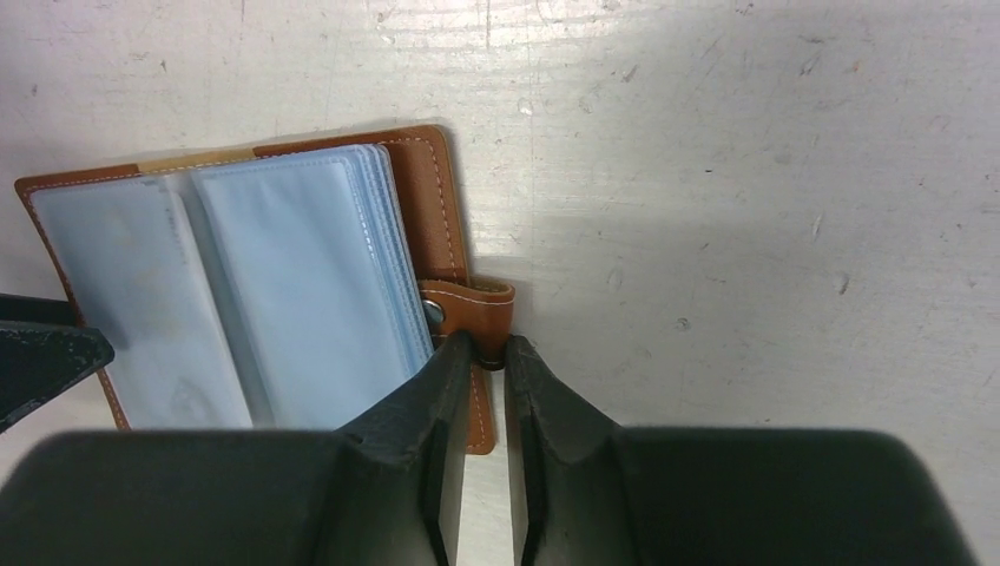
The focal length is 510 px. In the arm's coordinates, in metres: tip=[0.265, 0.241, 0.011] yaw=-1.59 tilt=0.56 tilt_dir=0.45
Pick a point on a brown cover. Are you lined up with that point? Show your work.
Brown cover: at (473, 300)
Where the gripper would land: (485, 344)
Error right in the image ~ -0.002 m
Error up in the image ~ 0.017 m
Image right, in the arm's axes = (cos(yaw), sin(yaw)) = (cos(-1.59), sin(-1.59)) = (-0.019, -1.000)
Image up, in the arm's axes = (-sin(yaw), cos(yaw)) = (1.000, -0.019)
Move = error right * image right + error up * image up = -0.002 * (-0.019, -1.000) + 0.017 * (1.000, -0.019) = (0.017, 0.002) m
New position = tip + move = (0.265, 0.241) + (0.017, 0.002) = (0.282, 0.243) m
Length of the move = sqrt(0.017**2 + 0.002**2) = 0.017 m
Lined up (within 0.02 m)? 0.017 < 0.02, so yes
